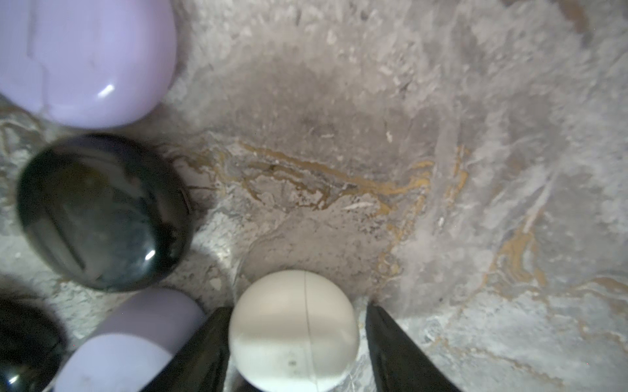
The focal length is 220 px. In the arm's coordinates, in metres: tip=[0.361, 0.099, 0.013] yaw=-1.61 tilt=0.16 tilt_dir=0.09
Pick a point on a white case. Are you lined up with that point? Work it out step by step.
White case: pixel (294, 335)
Where the gripper would land: (303, 318)
Offset right in the picture ≈ -0.003 m
Offset up in the picture ≈ 0.013 m (measured in the arm's xy plane; from this camera angle, the point appears below the landing spot)
Picture right, in the arm's axes = (cos(yaw), sin(yaw)) = (cos(-1.61), sin(-1.61)) = (-0.039, -0.999)
Picture up, in the arm's axes = (-sin(yaw), cos(yaw)) = (0.999, -0.039)
Move = offset right × picture right + offset up × picture up = -0.003 × (-0.039, -0.999) + 0.013 × (0.999, -0.039) = (0.013, 0.002) m
Goal = tip + move = (0.361, 0.099) + (0.013, 0.002) = (0.374, 0.101) m
Distance to move = √(0.013² + 0.002²) = 0.013 m
Lined up (within 0.02 m)? 0.013 < 0.02, so yes
